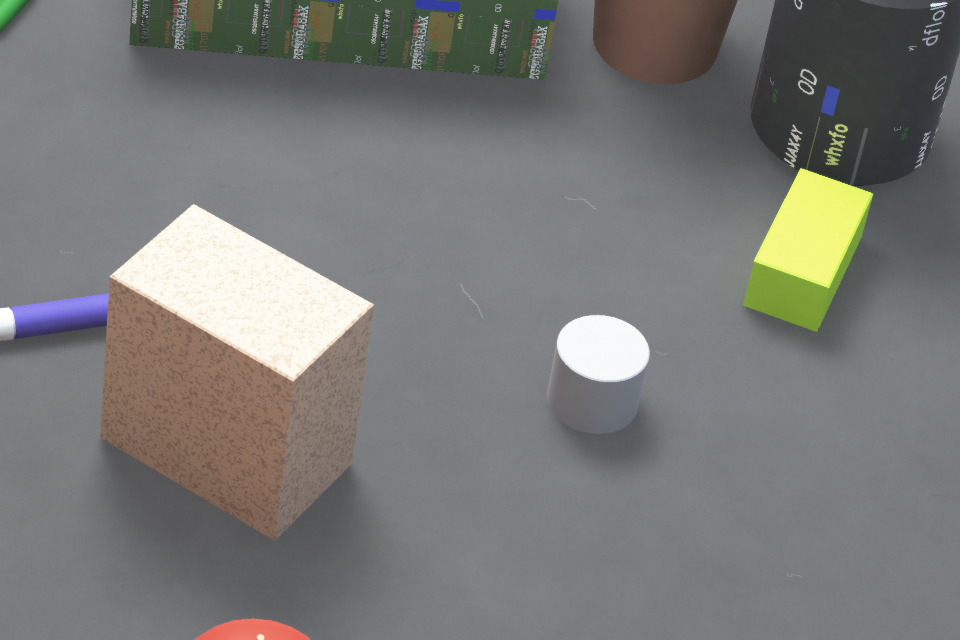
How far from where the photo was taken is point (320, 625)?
1.214m

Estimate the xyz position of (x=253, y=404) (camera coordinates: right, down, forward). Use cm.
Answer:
(-8.2, 3.0, 120.0)

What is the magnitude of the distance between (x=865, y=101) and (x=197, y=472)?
1.092ft

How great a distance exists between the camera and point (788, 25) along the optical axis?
138.1cm

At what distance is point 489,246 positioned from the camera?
4.486ft

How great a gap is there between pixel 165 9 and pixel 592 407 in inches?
10.78

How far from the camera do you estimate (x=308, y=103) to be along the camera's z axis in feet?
4.648

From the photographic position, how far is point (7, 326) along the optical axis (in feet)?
4.227

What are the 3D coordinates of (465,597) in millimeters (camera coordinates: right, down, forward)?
(-5, 103, 1232)

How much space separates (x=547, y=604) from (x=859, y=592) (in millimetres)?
120

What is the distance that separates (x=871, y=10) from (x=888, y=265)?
0.365ft

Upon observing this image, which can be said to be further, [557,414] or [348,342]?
[557,414]

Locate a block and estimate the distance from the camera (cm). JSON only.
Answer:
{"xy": [807, 250], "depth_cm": 134.9}

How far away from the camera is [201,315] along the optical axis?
119.6 centimetres

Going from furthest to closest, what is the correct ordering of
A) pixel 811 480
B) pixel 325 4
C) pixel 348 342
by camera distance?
1. pixel 325 4
2. pixel 811 480
3. pixel 348 342

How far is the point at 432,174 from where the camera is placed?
4.574 feet

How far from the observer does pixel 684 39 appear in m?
1.433

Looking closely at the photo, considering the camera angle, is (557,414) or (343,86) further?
(343,86)
